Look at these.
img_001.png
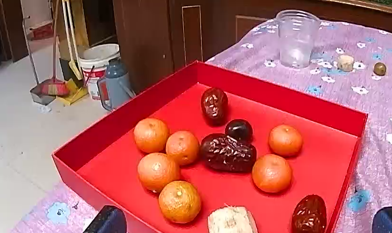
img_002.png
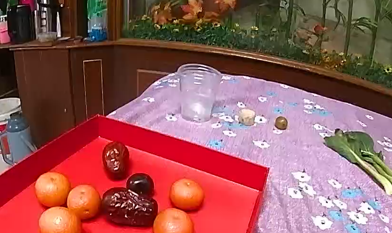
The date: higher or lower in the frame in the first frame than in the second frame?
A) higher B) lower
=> A
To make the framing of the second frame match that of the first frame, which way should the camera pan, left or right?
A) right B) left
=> B
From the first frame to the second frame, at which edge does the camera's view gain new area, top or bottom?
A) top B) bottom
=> A
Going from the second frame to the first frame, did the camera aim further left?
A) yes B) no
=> A
